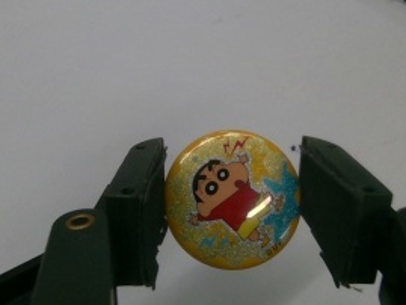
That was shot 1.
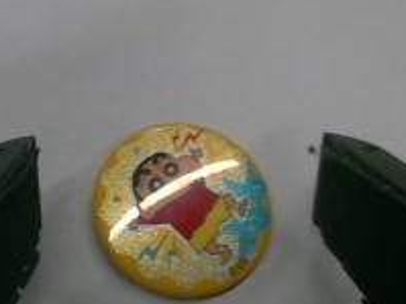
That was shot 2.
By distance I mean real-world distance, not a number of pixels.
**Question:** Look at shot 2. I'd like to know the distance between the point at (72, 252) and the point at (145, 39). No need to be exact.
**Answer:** 3 in.

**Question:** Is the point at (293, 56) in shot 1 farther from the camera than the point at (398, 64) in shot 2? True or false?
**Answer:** True.

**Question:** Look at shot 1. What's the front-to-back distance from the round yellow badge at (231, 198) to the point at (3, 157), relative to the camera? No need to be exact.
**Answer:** 4 in.

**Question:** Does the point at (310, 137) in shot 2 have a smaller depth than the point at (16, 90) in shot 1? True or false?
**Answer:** True.

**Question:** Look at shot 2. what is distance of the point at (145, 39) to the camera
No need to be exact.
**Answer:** 5 in.

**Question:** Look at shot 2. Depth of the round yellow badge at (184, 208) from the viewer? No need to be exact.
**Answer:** 4 in.

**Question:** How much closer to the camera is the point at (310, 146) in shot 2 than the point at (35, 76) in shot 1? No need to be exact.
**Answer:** 4 in.

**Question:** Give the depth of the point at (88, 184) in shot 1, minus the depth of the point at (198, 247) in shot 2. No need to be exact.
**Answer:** 3 in.

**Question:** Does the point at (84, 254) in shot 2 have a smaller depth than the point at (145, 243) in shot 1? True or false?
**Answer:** False.

